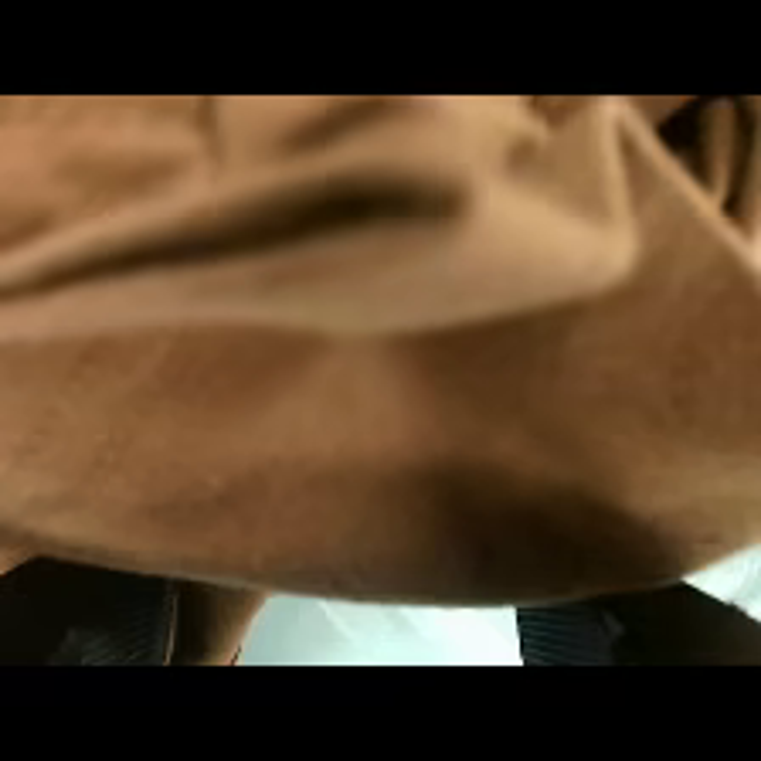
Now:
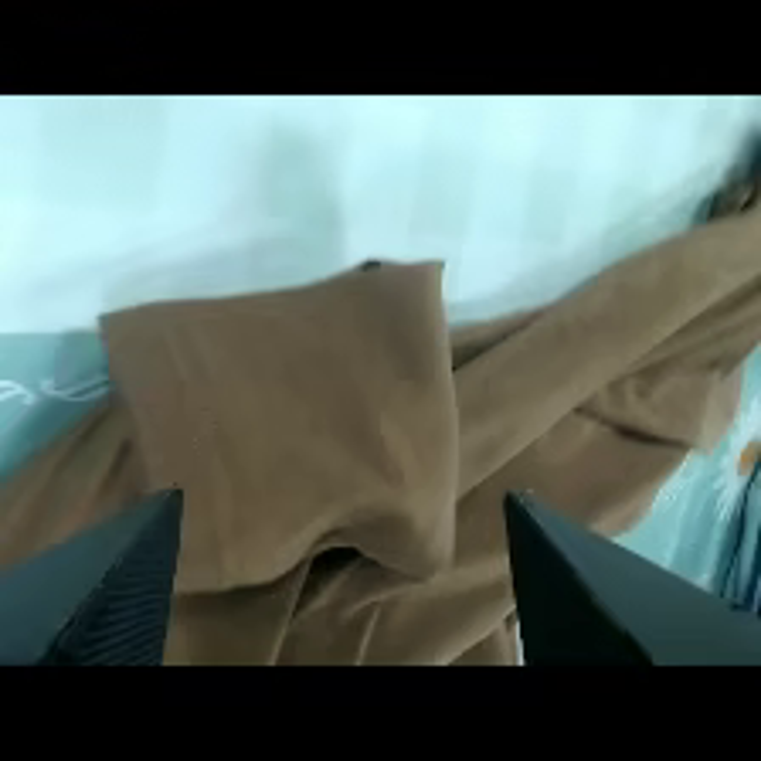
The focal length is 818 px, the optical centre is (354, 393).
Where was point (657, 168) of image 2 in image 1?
out of view
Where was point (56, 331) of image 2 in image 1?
out of view
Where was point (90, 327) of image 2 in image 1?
out of view
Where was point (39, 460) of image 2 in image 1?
out of view
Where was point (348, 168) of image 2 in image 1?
out of view
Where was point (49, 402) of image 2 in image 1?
out of view
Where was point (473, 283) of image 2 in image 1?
out of view
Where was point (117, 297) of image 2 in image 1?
out of view
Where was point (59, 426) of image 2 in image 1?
out of view
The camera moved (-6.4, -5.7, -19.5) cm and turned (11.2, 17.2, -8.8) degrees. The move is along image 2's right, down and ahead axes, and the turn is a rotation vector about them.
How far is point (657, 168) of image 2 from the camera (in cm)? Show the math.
Same point in image 1: out of view, so can't triangulate
Estimated depth: about 46.6 cm
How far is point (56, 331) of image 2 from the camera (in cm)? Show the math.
Same point in image 1: out of view, so can't triangulate
Estimated depth: about 25.2 cm
